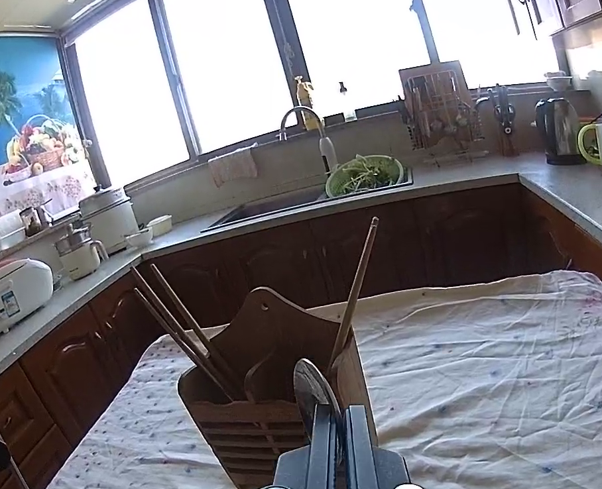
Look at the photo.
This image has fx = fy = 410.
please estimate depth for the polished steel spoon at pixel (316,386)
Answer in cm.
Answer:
11.9 cm.
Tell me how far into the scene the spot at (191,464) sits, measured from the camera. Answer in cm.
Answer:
40.5 cm.
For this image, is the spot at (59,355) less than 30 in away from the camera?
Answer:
Nope.
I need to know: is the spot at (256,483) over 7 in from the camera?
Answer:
Yep.
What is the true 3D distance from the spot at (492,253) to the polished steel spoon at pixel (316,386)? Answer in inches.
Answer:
50.3 in.
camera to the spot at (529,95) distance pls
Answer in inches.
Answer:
58.1 in.
